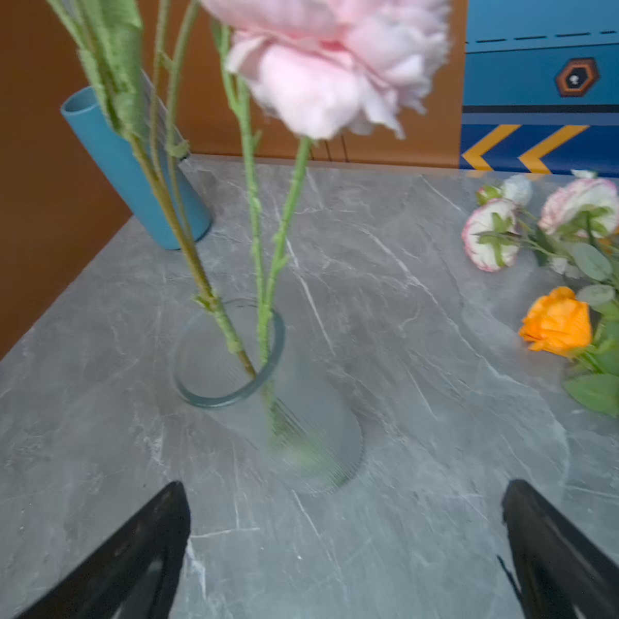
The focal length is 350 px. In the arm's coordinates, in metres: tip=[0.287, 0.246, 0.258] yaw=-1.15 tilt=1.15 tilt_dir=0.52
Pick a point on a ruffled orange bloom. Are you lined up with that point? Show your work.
Ruffled orange bloom: at (556, 327)
Where the gripper would land if it went straight down: (411, 559)
Offset right in the picture ≈ 0.160 m
Offset up in the picture ≈ 0.161 m
Picture right, in the arm's axes = (cos(yaw), sin(yaw)) = (cos(-1.15), sin(-1.15)) = (0.408, -0.913)
Picture up, in the arm's axes = (-sin(yaw), cos(yaw)) = (0.913, 0.408)
Move = offset right × picture right + offset up × picture up = 0.160 × (0.408, -0.913) + 0.161 × (0.913, 0.408) = (0.212, -0.080) m
Target = tip + move = (0.287, 0.246) + (0.212, -0.080) = (0.499, 0.166) m
Distance to move = √(0.212² + (-0.080)²) = 0.227 m
Lined up (within 0.02 m)? 0.227 ≥ 0.02, so no
